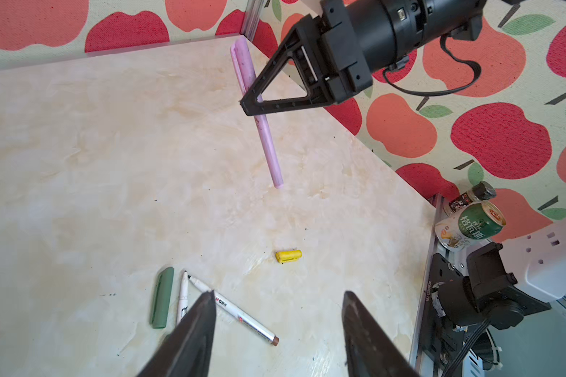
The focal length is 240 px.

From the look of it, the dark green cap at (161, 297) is 27 centimeters from the camera.
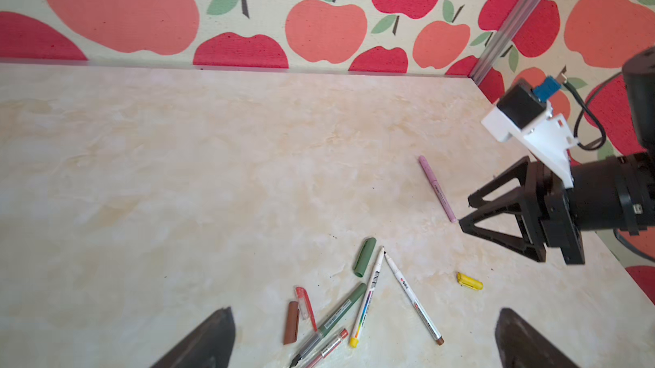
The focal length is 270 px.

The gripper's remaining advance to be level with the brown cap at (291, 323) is 14 centimeters.
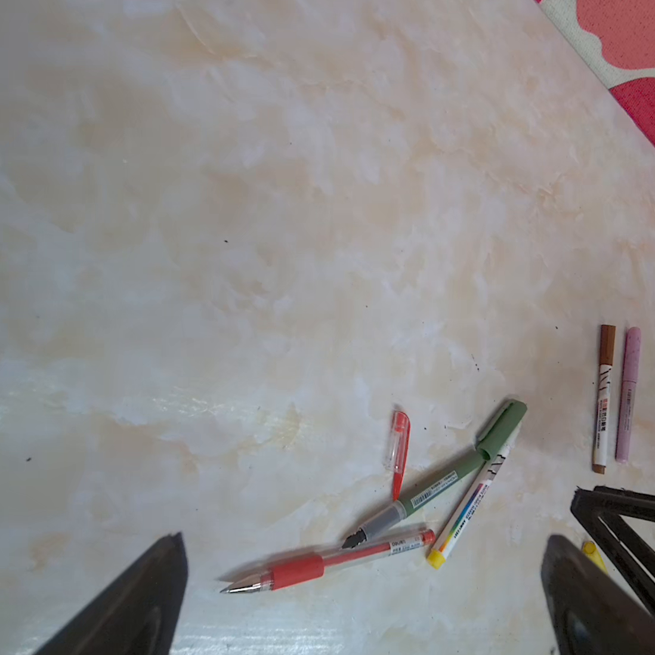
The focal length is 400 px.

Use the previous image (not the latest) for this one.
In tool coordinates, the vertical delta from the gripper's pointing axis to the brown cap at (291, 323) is 20 centimeters down.
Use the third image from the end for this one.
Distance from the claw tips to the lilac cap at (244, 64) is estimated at 19 centimeters.
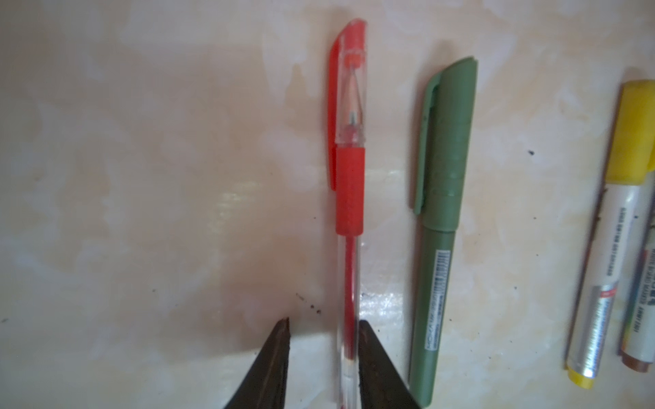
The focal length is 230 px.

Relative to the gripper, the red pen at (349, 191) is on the right.
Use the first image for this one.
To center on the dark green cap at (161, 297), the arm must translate left.
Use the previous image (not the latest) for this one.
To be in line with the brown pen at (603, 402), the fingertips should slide 24 centimeters to the right.
